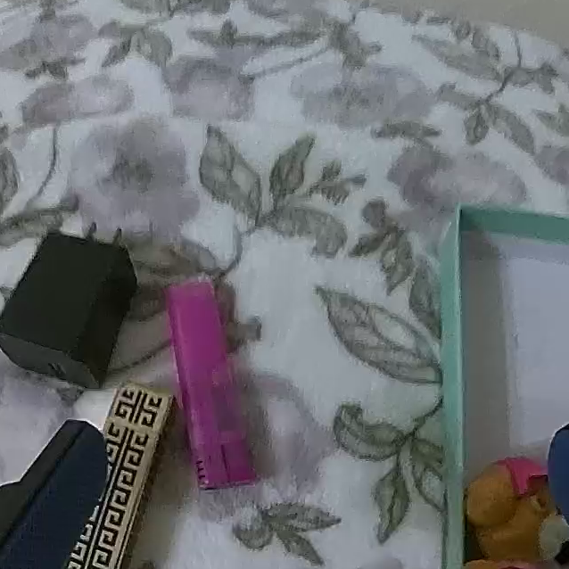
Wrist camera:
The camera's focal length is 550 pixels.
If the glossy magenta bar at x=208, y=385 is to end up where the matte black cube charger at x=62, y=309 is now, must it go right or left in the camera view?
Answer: Left.
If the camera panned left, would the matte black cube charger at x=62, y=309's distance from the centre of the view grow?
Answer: No.
